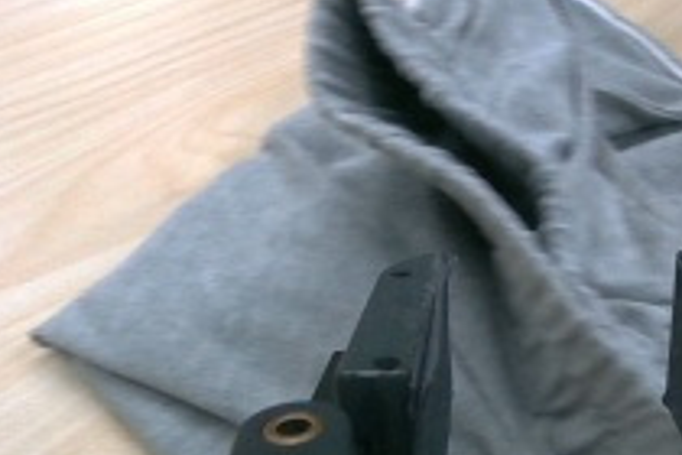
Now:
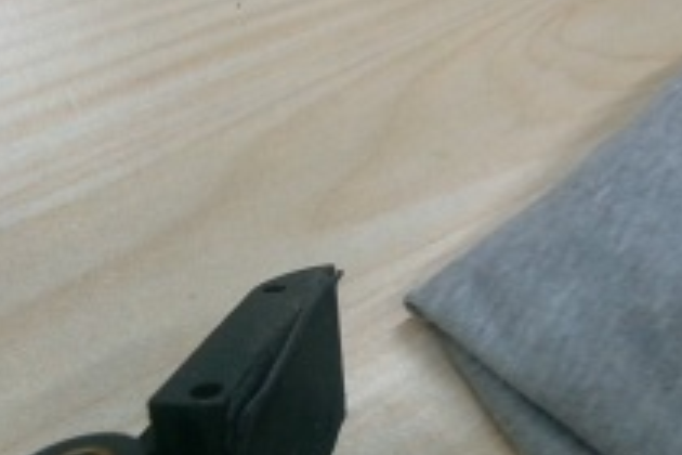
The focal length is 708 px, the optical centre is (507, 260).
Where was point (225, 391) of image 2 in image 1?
on the gripper
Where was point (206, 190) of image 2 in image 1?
out of view
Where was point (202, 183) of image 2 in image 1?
out of view
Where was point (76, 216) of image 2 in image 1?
out of view
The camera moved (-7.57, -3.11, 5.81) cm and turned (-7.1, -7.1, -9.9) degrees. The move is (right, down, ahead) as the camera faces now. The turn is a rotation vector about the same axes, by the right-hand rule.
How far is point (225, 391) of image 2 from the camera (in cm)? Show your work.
In image 1: it moves with the camera, so can't triangulate
Depth ≈ 6.6 cm
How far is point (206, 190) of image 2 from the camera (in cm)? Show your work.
In image 1: out of view, so can't triangulate
Depth ≈ 14.4 cm
